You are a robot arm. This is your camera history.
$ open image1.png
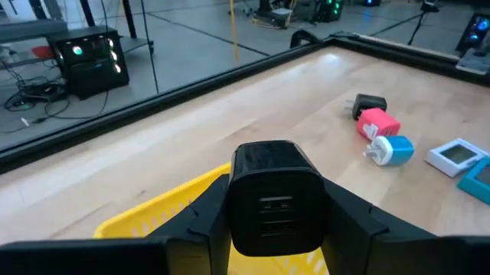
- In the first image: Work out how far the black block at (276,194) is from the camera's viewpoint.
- 8.2 centimeters.
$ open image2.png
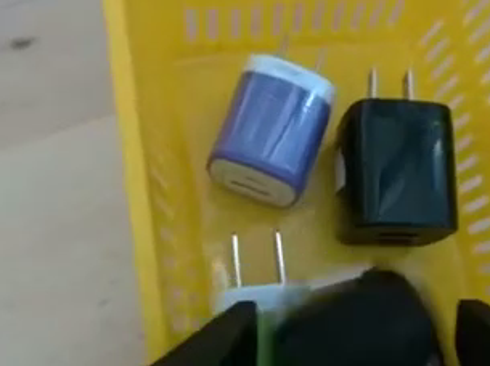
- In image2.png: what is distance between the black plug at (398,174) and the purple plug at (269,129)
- 3.9 centimeters.
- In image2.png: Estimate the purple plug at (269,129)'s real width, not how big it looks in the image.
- 2.8 centimeters.
